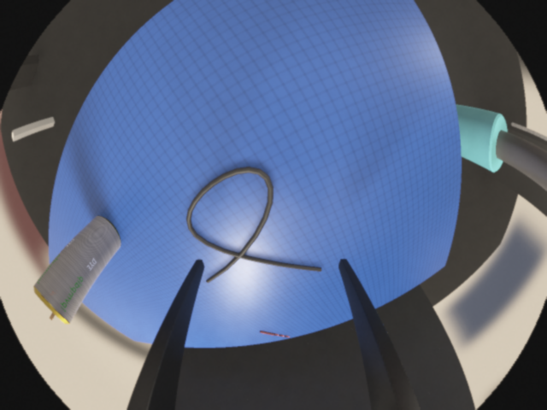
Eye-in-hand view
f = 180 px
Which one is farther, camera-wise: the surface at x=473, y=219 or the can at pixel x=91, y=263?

the surface at x=473, y=219

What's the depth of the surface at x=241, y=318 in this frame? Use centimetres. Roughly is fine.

25 cm

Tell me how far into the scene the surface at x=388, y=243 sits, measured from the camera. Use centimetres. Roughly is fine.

18 cm

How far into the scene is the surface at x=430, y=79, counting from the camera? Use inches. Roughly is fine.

4 in

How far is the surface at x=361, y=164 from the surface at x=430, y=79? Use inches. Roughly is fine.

5 in

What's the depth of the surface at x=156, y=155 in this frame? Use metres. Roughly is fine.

0.13 m

